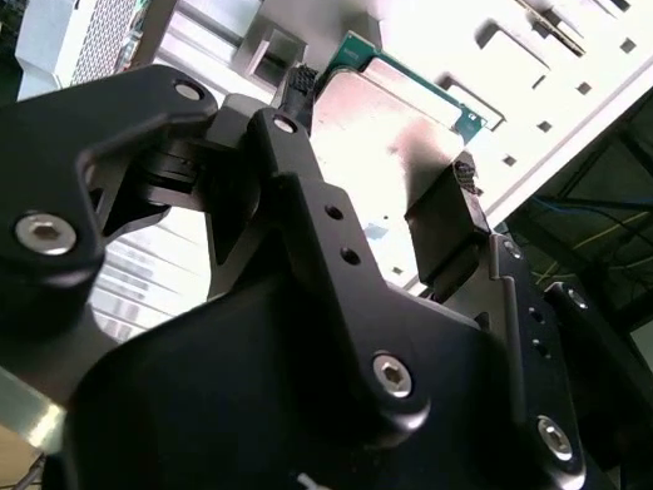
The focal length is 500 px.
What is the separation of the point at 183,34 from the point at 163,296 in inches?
11.30

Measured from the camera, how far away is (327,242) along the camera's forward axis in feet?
0.275

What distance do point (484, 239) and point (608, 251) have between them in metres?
1.675

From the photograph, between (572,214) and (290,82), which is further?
(572,214)

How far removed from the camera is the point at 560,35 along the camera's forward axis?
33.5 centimetres

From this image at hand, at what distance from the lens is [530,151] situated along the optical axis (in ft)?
1.400

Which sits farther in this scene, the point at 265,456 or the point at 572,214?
the point at 572,214

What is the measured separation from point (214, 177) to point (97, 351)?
5.7cm

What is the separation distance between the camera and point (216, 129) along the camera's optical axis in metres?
0.113

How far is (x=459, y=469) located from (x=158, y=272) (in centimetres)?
48.1

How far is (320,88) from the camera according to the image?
14.1cm

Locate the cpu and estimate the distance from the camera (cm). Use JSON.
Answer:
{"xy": [379, 120], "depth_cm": 14.6}

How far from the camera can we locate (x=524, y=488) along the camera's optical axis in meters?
0.073

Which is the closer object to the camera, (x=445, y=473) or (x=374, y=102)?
(x=445, y=473)

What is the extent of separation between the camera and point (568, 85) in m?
0.388

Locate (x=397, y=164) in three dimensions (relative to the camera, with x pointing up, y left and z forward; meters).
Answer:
(0.025, -0.023, 0.157)

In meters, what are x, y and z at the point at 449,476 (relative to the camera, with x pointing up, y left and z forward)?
(-0.033, -0.018, 0.070)

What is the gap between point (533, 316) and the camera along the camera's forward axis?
104 millimetres
